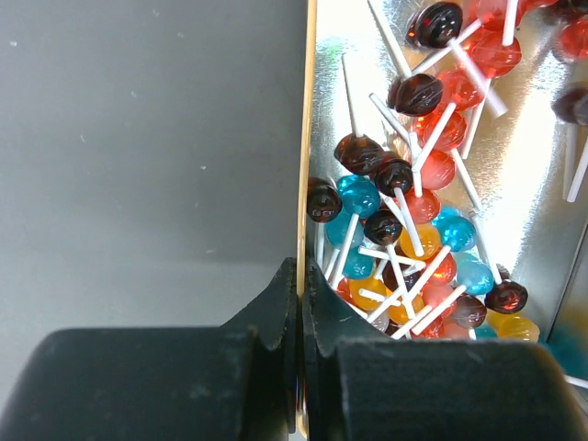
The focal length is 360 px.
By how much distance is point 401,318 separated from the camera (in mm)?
159

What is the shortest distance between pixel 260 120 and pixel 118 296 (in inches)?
4.16

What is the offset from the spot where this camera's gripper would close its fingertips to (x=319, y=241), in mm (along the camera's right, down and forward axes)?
(8, -11, 3)

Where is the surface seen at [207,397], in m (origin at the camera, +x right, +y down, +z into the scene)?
(-0.008, 0.015, 0.031)

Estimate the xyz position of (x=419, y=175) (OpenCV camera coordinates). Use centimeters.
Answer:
(4.7, -1.8, 13.9)

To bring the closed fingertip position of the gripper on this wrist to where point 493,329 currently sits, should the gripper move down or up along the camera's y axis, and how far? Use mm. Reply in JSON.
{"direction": "down", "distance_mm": 33}

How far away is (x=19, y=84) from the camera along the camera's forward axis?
13.4 centimetres

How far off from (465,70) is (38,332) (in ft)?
0.732

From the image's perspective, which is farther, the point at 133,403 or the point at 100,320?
the point at 100,320

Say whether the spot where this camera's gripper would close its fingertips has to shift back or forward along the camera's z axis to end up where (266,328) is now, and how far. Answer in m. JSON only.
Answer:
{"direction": "back", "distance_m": 0.071}

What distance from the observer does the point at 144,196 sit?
14.8 centimetres

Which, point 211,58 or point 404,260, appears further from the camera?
point 404,260

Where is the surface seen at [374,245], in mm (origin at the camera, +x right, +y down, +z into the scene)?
(32, 10, 153)

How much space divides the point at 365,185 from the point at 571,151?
85mm

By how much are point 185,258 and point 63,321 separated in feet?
0.240

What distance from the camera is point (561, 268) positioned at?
0.534 feet

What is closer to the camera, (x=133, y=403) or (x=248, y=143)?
(x=133, y=403)

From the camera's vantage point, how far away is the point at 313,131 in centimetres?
13.7

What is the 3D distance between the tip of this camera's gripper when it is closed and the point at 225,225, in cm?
3.6

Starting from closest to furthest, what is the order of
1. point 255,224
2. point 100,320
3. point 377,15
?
point 377,15, point 255,224, point 100,320

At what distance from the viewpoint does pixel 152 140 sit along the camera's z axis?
0.140 m

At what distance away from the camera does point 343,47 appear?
12.8cm

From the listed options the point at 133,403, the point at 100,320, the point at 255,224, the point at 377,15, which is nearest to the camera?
the point at 133,403

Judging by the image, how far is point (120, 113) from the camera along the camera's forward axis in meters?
0.136

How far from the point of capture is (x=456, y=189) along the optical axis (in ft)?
0.499

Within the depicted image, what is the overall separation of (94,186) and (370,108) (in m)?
0.116

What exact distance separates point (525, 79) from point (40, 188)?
199mm
